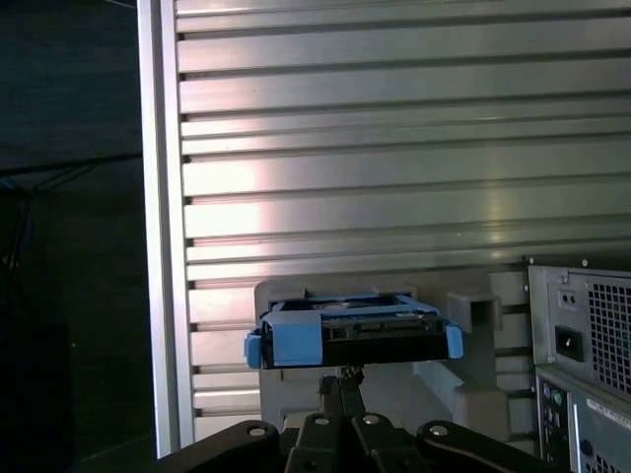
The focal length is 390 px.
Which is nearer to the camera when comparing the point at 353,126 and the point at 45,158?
the point at 353,126

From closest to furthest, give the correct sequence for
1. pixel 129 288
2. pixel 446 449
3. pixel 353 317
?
pixel 446 449, pixel 353 317, pixel 129 288

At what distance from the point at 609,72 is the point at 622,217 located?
13.9cm

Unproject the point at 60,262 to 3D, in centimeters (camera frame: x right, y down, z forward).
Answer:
(-78.3, 6.7, 118.6)

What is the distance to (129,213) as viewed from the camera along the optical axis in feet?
3.898

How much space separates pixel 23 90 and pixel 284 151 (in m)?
1.305

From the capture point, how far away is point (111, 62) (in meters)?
1.223

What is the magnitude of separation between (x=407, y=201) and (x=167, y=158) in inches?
9.13

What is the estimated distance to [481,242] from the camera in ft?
1.202

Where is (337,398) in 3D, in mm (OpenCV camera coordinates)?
(8, 59, 145)

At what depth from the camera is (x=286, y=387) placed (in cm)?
35.2

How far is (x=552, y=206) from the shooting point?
36.7cm

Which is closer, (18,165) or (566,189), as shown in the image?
(566,189)

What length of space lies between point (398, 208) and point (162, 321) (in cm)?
24.6

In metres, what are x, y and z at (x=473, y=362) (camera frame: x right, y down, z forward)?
(0.146, 0.112, 0.358)

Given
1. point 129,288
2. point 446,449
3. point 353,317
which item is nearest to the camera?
point 446,449

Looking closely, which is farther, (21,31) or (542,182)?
(21,31)

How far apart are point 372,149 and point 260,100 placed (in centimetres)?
11.6

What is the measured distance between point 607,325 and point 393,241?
0.572 ft

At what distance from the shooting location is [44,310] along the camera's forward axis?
1.181m

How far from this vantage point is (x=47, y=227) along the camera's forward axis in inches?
46.87

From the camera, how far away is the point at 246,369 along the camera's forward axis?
0.364m

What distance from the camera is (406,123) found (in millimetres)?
369
